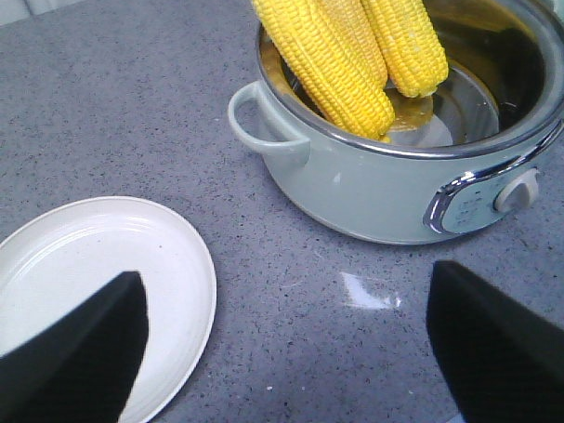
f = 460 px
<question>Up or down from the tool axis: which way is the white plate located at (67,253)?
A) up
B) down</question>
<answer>B) down</answer>
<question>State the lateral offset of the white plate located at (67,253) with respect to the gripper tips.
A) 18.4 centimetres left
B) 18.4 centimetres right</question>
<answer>A) 18.4 centimetres left</answer>
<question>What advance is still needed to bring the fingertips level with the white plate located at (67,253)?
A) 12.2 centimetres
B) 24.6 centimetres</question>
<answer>B) 24.6 centimetres</answer>
